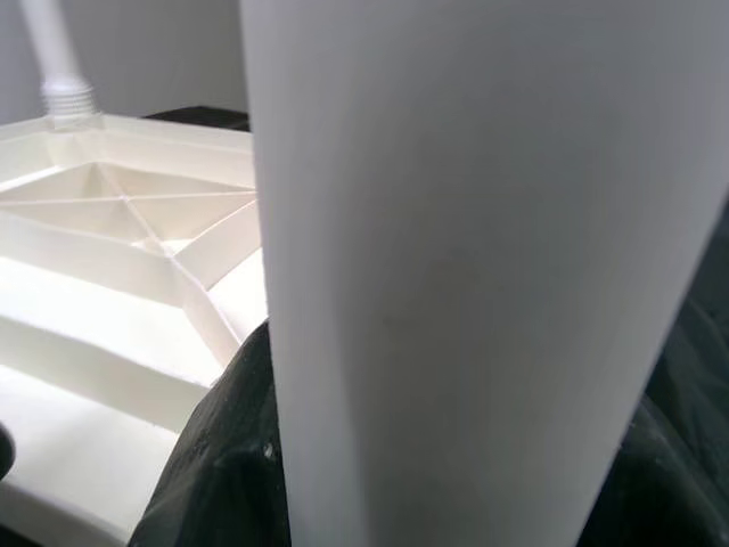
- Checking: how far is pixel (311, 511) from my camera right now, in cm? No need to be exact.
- Roughly 6 cm from the viewpoint.
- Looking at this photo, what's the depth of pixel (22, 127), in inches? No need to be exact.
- 15 in, roughly.
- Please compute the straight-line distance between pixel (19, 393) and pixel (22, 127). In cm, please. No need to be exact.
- Straight line: 31 cm.
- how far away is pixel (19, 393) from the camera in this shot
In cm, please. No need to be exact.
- It's roughly 18 cm from the lens.
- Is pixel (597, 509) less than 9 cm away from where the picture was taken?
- yep
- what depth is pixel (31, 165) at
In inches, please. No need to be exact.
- 15 in, roughly.
